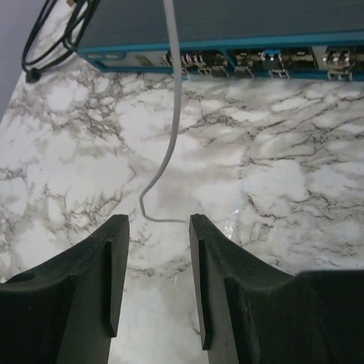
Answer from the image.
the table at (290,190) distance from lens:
0.196 m
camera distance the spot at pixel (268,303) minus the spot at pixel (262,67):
-0.180 m
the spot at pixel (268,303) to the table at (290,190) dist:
0.163 m
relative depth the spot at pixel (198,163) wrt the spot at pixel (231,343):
0.182 m
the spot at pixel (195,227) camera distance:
0.124 m
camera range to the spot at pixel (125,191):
0.286 m
